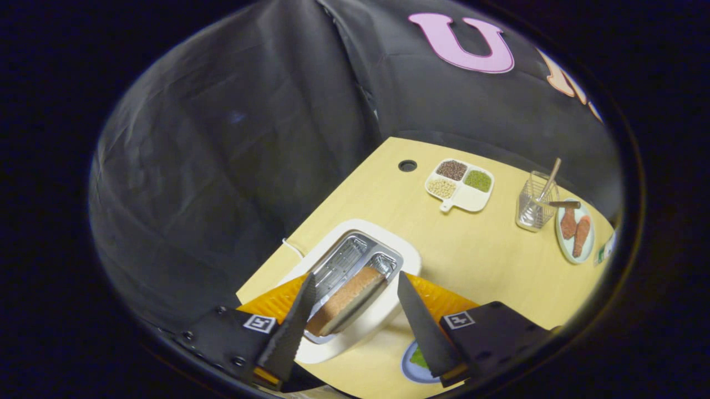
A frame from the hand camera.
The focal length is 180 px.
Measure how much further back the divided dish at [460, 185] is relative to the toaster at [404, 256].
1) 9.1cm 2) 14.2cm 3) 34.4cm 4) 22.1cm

4

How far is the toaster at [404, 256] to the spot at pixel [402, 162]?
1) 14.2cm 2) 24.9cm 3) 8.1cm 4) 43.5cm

4

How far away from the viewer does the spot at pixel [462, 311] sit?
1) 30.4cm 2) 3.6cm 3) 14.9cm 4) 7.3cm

4

